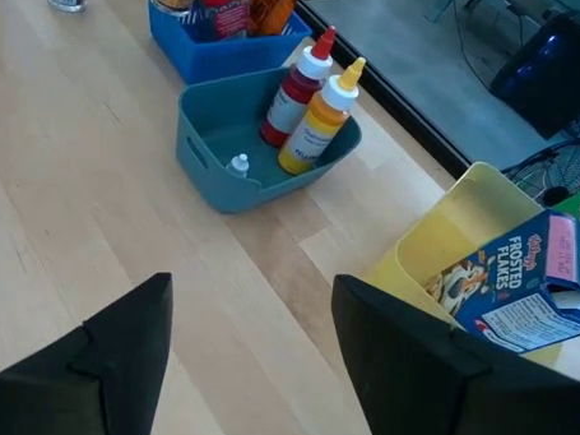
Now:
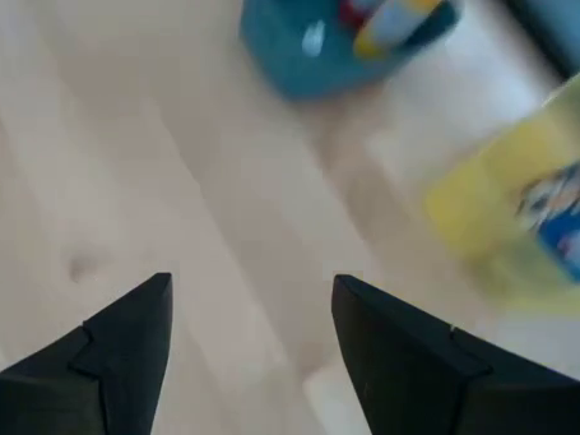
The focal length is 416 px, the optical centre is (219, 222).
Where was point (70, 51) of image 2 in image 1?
[20, 187]
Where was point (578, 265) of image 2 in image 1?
[496, 341]
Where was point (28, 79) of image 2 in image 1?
out of view
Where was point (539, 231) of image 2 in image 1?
[459, 313]
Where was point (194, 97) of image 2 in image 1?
[138, 219]
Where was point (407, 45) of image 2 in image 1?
[322, 159]
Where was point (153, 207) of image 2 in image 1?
hidden
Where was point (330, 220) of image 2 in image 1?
[275, 321]
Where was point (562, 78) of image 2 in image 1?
[456, 175]
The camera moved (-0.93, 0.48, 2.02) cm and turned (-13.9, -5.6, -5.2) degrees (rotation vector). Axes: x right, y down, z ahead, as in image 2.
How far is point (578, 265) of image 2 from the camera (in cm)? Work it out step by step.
In image 1: (496, 341)
Lens distortion: small
Without the rotation = (496, 341) rotated by (13.9, 5.6, 5.2) degrees = (536, 268)
Parallax in x = 536 - 578 = -42 px
Pixels from centre = 536 - 219 = 317 px
Depth = (focal length * move right - pixels from centre * move ahead) / parallax = (416 * (-0.93) - 317 * 2.02) / (-42) = (-386.88 - 640.34) / (-42) = -1027.22 / (-42) = 24.5 cm
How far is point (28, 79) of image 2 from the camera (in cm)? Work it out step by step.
In image 1: out of view, so can't triangulate
Depth by eye ≈ 27.3 cm
